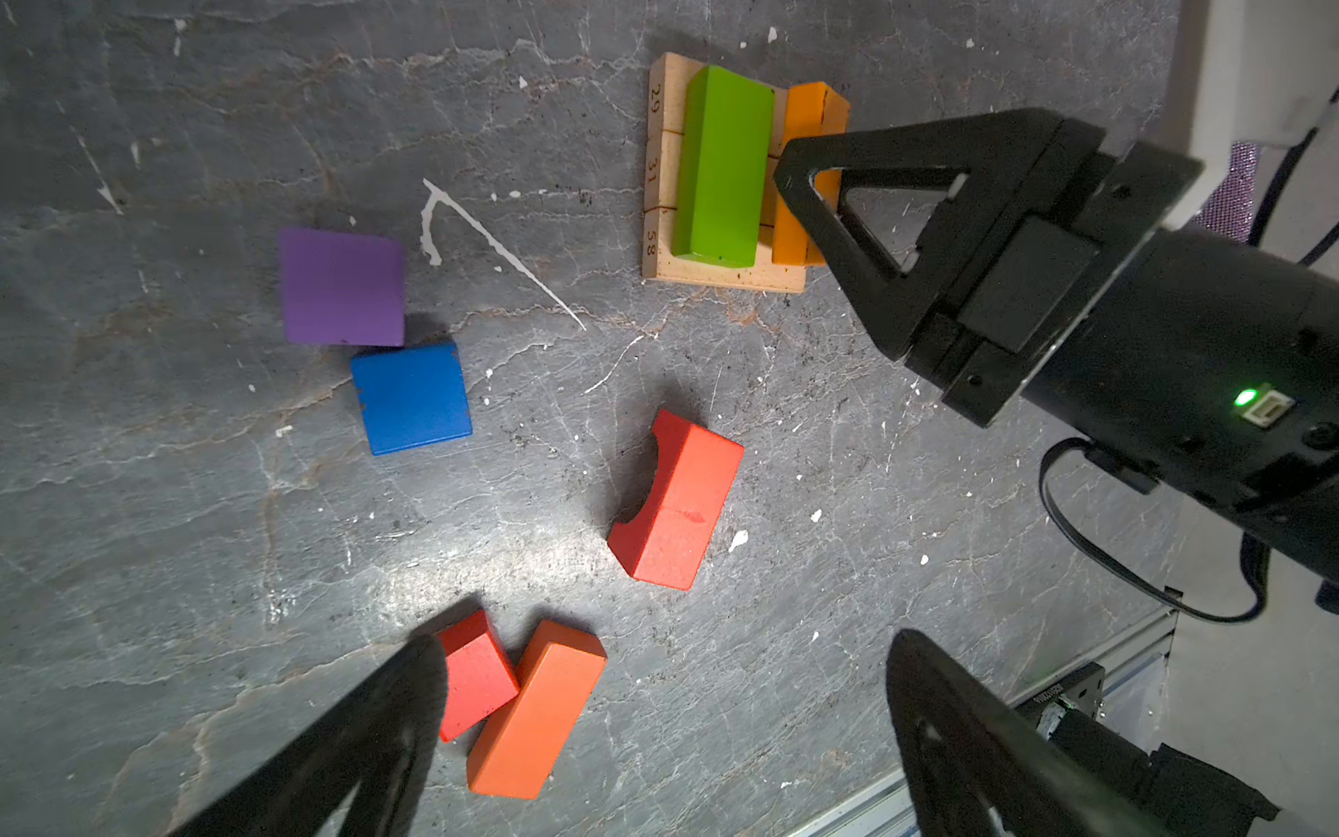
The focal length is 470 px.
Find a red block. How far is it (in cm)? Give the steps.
Pixel: (657, 545)
Edge pixels: (643, 580), (702, 428)
Span in pixels = sqrt((702 - 643)^2 + (580 - 428)^2) = 163 px
True span ≈ 6.0 cm
Distance from the camera = focal length * true span / span in pixels = 470 * 6.0 / 163 = 17.3 cm
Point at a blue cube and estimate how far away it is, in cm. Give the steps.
Pixel: (411, 381)
Edge pixels: (402, 350), (421, 445)
Span in pixels = sqrt((421 - 402)^2 + (445 - 350)^2) = 97 px
True span ≈ 2.9 cm
Distance from the camera = focal length * true span / span in pixels = 470 * 2.9 / 97 = 14.1 cm
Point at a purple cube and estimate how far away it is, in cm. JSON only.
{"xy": [341, 274], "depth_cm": 13.5}
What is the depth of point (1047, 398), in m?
0.139
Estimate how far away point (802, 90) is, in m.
0.171
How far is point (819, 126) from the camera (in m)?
0.168
